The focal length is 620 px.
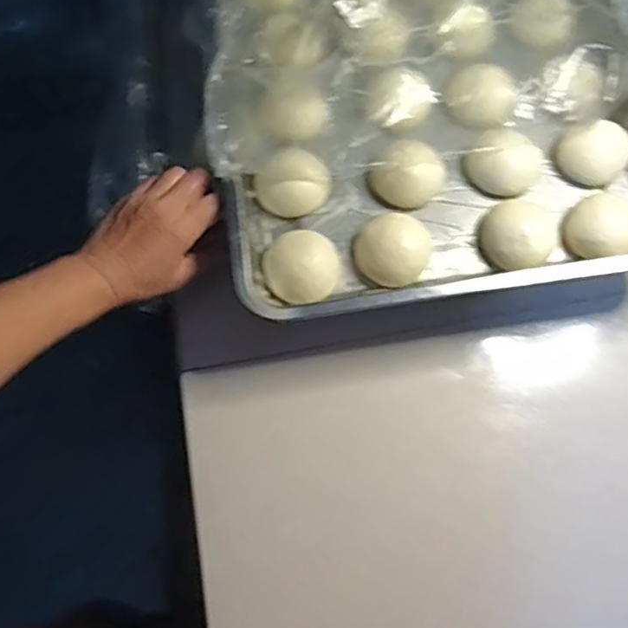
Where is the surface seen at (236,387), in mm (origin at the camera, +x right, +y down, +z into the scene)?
(-69, 65, 559)

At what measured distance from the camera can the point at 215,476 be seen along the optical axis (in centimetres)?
53.7

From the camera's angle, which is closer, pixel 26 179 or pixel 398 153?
pixel 398 153

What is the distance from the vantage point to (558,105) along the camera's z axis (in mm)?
525

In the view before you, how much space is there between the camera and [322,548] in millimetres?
537

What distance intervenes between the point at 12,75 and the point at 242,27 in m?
1.551

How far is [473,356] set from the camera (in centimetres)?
56.6

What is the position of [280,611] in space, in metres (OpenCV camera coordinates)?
(-0.027, 0.238, 0.519)

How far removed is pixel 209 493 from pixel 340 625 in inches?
5.90

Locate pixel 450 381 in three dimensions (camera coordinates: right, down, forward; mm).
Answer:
(120, 59, 557)

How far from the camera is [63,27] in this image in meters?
1.691

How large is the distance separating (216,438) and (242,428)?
25mm

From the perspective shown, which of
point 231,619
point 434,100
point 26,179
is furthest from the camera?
point 26,179

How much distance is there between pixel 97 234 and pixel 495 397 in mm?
368

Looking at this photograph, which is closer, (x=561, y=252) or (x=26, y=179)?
(x=561, y=252)

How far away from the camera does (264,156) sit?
1.810ft

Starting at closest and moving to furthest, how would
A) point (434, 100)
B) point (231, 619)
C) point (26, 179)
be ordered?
point (231, 619)
point (434, 100)
point (26, 179)

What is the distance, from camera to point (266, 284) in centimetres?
52.0

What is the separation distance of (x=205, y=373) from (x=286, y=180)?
186mm

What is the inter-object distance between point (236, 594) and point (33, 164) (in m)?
1.669

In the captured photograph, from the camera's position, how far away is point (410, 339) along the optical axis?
0.579 m

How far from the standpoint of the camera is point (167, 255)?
50.4 centimetres

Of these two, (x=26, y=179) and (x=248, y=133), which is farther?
(x=26, y=179)
